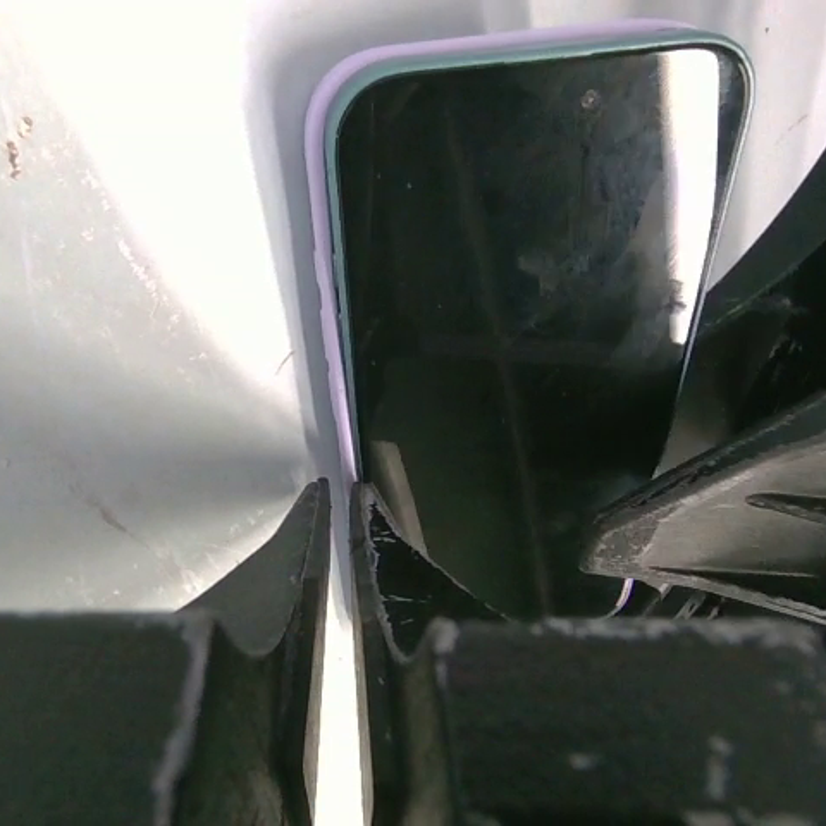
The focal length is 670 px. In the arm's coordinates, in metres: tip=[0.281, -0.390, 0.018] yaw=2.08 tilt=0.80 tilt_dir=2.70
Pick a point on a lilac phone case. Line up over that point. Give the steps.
Lilac phone case: pixel (573, 42)
Going straight down, the gripper lands at: (315, 484)
Offset right in the picture ≈ 0.036 m
Offset up in the picture ≈ 0.089 m
Picture right, in the arm's axes = (cos(yaw), sin(yaw)) = (cos(2.08), sin(2.08)) = (-0.487, 0.873)
Picture up, in the arm's axes = (-sin(yaw), cos(yaw)) = (-0.873, -0.487)
Move = offset right * picture right + offset up * picture up = 0.036 * (-0.487, 0.873) + 0.089 * (-0.873, -0.487) = (-0.095, -0.012) m
New position = tip + move = (0.281, -0.390) + (-0.095, -0.012) = (0.186, -0.402) m
Distance to move = sqrt((-0.095)^2 + (-0.012)^2) = 0.096 m
Lined up to begin with (within 0.02 m)? 0.096 >= 0.02, so no
